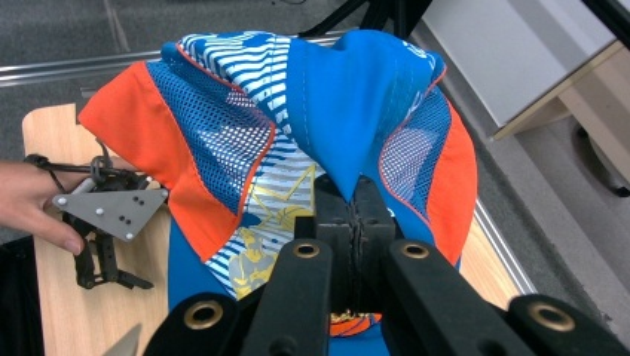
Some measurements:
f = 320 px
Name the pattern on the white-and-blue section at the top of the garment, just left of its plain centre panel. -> Striped
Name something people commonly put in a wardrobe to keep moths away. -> Cedar blocks
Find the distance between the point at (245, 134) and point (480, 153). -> Close to 1.52 m.
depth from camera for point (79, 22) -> Point (79, 22) sits about 1.24 m away.
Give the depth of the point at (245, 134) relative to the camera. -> I'd estimate 0.13 m.
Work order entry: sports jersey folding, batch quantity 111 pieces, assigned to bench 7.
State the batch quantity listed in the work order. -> 111 pieces
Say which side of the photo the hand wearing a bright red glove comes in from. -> Left side, but the hand is bare.
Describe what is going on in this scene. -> A black gripper is pinching the middle of a blue and orange garment with mesh panels and lifting it above a light wooden surface. On the left, a person's hand is next to a grey and black mechanical device. Grey carpet and some furniture are visible in the background.
